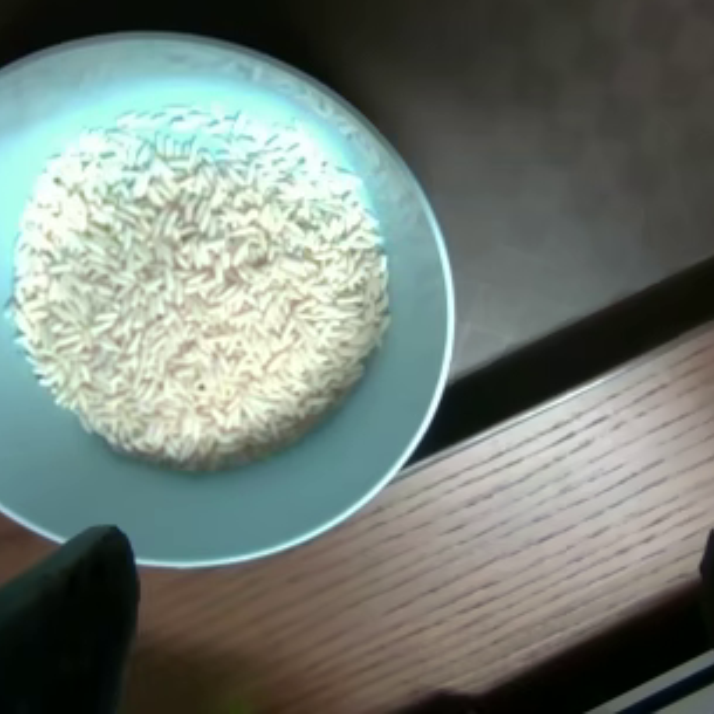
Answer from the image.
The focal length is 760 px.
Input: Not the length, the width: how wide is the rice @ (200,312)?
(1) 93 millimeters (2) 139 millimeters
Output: 1
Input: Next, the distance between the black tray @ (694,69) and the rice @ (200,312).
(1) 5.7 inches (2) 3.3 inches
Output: 1
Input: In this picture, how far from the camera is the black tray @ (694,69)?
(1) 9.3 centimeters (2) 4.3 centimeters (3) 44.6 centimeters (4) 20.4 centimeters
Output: 4
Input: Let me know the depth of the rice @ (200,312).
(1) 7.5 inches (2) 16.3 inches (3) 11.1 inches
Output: 1
